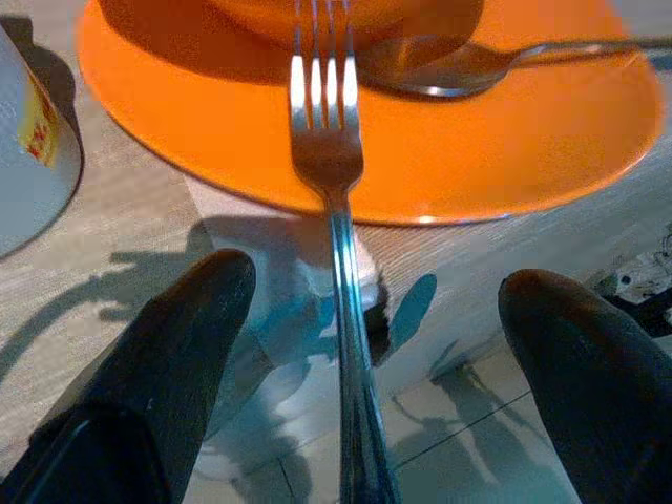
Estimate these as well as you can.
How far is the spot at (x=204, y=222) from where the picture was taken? ~15.3 cm
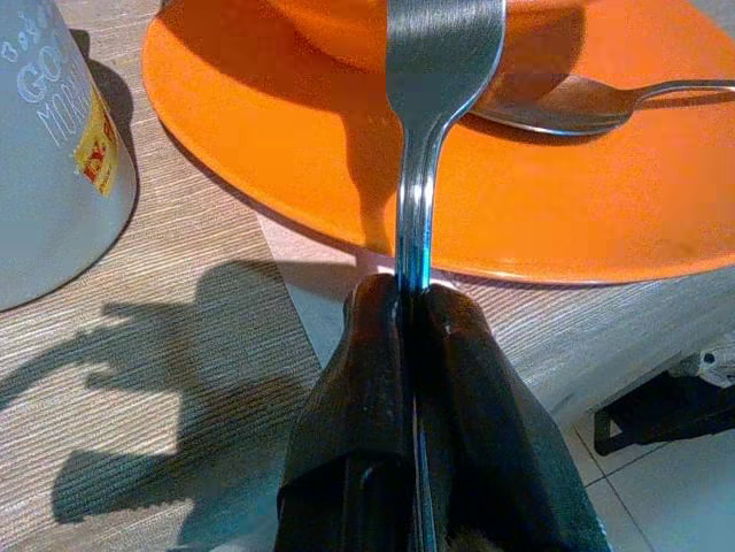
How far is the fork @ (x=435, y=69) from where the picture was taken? ~10.8 cm
